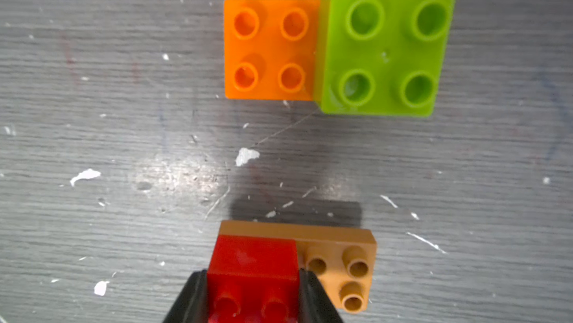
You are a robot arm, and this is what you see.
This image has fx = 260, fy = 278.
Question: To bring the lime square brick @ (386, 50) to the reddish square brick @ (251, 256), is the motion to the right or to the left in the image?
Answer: Left

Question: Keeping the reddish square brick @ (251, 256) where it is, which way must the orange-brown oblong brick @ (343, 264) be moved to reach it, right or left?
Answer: Left

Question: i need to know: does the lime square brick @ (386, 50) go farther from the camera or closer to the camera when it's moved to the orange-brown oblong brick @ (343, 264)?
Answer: Farther

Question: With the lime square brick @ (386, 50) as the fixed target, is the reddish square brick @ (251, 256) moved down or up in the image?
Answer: Up

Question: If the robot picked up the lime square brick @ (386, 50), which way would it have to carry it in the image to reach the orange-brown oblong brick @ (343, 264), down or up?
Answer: Down

